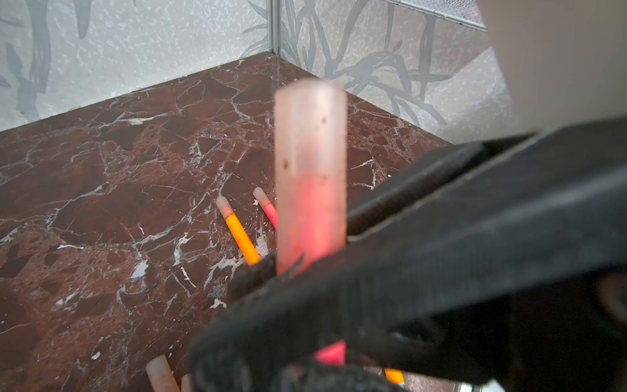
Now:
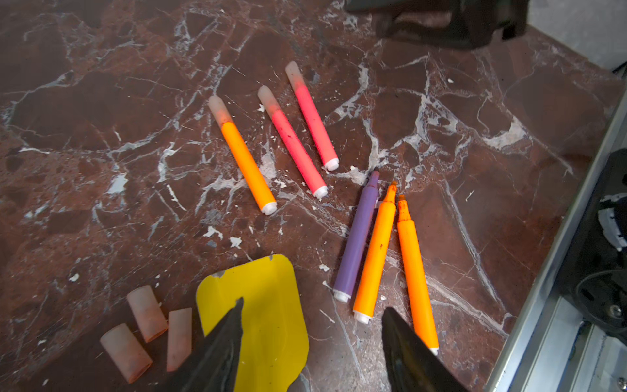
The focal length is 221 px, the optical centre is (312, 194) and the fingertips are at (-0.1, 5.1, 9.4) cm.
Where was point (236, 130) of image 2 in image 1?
[237, 220]
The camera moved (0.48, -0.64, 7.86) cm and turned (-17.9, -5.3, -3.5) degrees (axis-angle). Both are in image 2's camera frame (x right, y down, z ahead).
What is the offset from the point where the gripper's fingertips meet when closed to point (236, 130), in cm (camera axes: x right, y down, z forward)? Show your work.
Same point in image 1: (237, 220)
Lens distortion: small
With the camera's turn undone = (237, 220) rotated by (17.9, 5.3, 3.5) degrees = (259, 146)
Shift in x = 259 − 236 = 23 px
Pixels from centre = 259 − 312 = -53 px
Depth = (focal length × move right − pixels from centre × move ahead) ÷ shift = (221 × 0.48 − (-53) × 7.86) ÷ 23 = (106.08 − (-416.58)) ÷ 23 = 522.66 ÷ 23 = 22.7 cm
Right of the camera ≈ -7.8 cm
Down from the camera ≈ -6.2 cm
Offset = (right, down, depth) − fingertips = (-7.8, -6.2, 22.7) − (-0.1, 5.1, 9.4) = (-7.7, -11.3, 13.3) cm
Is that point where the fingertips would close? no
